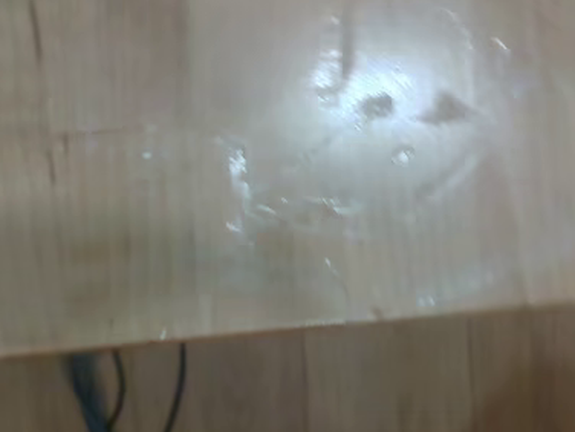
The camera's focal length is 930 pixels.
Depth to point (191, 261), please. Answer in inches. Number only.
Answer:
11.9
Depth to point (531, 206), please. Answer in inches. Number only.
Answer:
12.2
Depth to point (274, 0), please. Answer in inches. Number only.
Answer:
11.7
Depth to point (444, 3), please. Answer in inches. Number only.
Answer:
11.9
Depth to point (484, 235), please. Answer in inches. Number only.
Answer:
12.3
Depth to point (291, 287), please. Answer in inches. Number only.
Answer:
12.1
